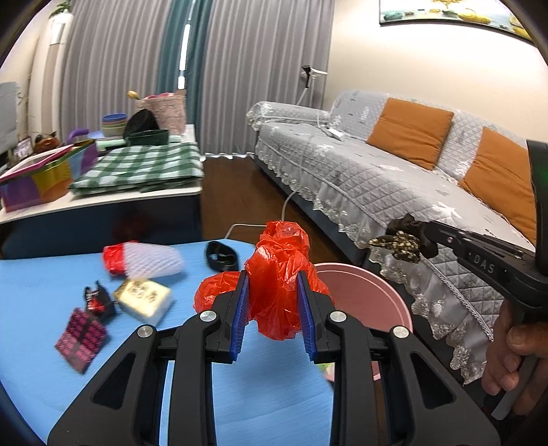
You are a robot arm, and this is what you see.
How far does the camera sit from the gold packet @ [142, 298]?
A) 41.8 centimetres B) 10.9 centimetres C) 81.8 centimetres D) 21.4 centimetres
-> D)
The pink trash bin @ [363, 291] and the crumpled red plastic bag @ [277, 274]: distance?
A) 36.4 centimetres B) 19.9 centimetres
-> A)
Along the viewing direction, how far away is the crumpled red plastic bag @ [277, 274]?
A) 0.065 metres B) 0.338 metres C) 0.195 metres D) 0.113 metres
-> D)
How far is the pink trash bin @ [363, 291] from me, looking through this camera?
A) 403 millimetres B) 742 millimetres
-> A)
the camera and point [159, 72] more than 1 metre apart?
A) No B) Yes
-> B)
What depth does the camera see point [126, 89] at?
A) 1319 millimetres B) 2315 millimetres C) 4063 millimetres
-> A)
